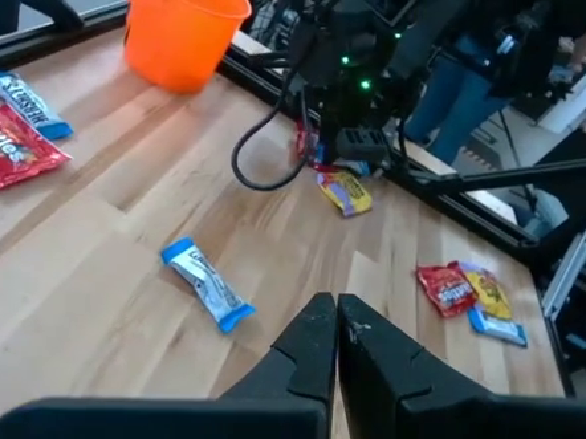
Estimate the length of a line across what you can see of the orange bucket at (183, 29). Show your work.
Actual size ≈ 12.4 cm
Edges: (125, 45), (228, 45)
Size in pixels = 228 − 125 = 103 px
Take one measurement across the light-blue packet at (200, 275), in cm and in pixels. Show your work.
Actual size ≈ 8.8 cm
Edges: (174, 244), (239, 321)
Size in pixels = √((239 − 174)² + (321 − 244)²) = 101 px
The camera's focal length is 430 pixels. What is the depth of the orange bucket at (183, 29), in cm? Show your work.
Depth = focal length × actual size / size in pixels = 430 × 12.4 / 103 = 51.8 cm
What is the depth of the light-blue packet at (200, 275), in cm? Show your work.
Depth = focal length × actual size / size in pixels = 430 × 8.8 / 101 = 37.5 cm
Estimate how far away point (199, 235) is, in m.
0.410
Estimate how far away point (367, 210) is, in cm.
58.4
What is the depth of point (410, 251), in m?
0.569
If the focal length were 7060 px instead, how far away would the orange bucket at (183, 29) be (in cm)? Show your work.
Depth = focal length × actual size / size in pixels = 7060 × 12.4 / 103 = 849.9 cm
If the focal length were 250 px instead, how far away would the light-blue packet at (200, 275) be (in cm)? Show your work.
Depth = focal length × actual size / size in pixels = 250 × 8.8 / 101 = 21.8 cm
